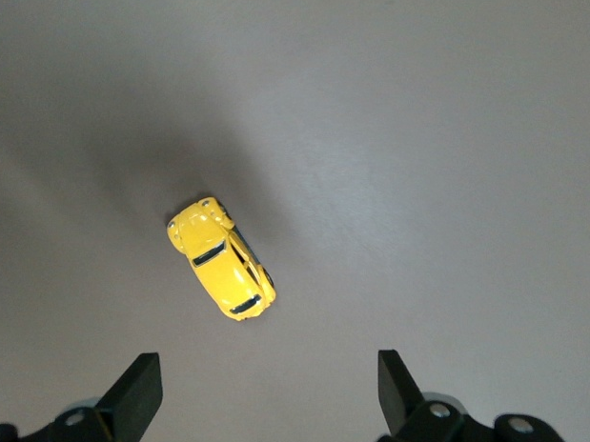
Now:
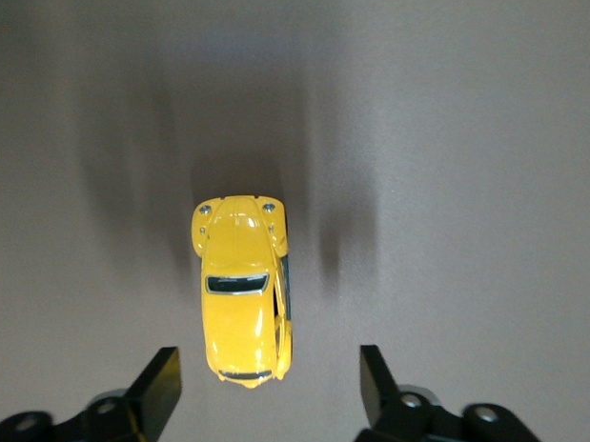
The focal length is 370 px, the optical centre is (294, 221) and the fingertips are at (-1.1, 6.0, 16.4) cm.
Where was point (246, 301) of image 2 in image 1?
[219, 260]
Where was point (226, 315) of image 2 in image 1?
[214, 275]
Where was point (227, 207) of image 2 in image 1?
[183, 216]
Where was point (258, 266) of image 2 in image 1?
[217, 238]
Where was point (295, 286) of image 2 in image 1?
[251, 242]
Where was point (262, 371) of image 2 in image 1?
[254, 296]
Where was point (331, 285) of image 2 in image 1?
[273, 231]
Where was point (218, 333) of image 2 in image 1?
[216, 288]
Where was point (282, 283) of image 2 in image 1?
[239, 242]
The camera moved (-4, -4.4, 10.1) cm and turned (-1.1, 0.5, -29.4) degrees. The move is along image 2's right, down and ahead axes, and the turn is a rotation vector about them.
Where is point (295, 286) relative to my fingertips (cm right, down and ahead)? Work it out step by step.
Match in image 1: (251, 242)
Lens distortion: small
Corrected for the turn = (251, 242) rotated by (1.1, -0.5, 29.4) degrees = (245, 211)
Parallax in y = 211 − 286 = -75 px
Pixels from centre = 211 − 221 = -10 px
Depth = (focal length × move down − pixels from centre × move ahead) ÷ parallax = (370 × (-4.4) − (-10) × 10.1) ÷ (-75) = (-1628 − (-101)) ÷ (-75) = -1527 ÷ (-75) = 20.4 cm
Right of the camera = (x − centre x) × depth ÷ focal length = (295 − 294) × 20.4 ÷ 370 = 0.1 cm
Down from the camera = (y − centre y) × depth ÷ focal length = (286 − 221) × 20.4 ÷ 370 = 3.6 cm
Offset = (right, down, depth) − fingertips = (0.1, 3.6, 20.4) − (-1.1, 6.0, 16.4) = (1.2, -2.4, 4.0) cm
Between the fingers? no
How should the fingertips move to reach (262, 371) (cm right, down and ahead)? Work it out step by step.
Match in image 1: (254, 296)
Lens distortion: small
Corrected for the turn = (254, 296) rotated by (1.1, -0.5, 29.4) degrees = (221, 259)
Parallax in y = 259 − 371 = -112 px
Pixels from centre = 259 − 221 = 38 px
Depth = (focal length × move down − pixels from centre × move ahead) ÷ parallax = (370 × (-4.4) − 38 × 10.1) ÷ (-112) = (-1628 − 383.8) ÷ (-112) = -2011.8 ÷ (-112) = 18.0 cm
Right of the camera = (x − centre x) × depth ÷ focal length = (262 − 294) × 18.0 ÷ 370 = -1.6 cm
Down from the camera = (y − centre y) × depth ÷ focal length = (371 − 221) × 18.0 ÷ 370 = 7.3 cm
Offset = (right, down, depth) − fingertips = (-1.6, 7.3, 18.0) − (-1.1, 6.0, 16.4) = (-0.5, 1.3, 1.6) cm
Between the fingers? maybe
